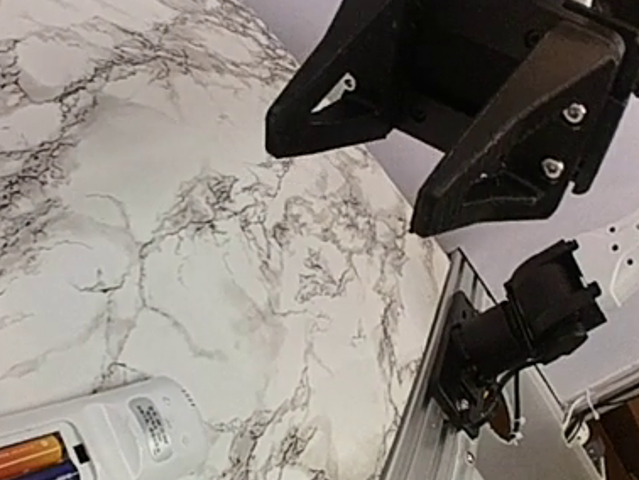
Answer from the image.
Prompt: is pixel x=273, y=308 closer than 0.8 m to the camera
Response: Yep

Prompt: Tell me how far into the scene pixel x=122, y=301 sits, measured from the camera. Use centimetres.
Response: 26.5 cm

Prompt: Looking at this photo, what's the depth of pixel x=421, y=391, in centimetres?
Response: 45.0 cm

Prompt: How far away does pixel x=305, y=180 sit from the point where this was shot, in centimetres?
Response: 49.9 cm

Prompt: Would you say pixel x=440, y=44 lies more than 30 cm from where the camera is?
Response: Nope

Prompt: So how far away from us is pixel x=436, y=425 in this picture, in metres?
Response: 0.441 m

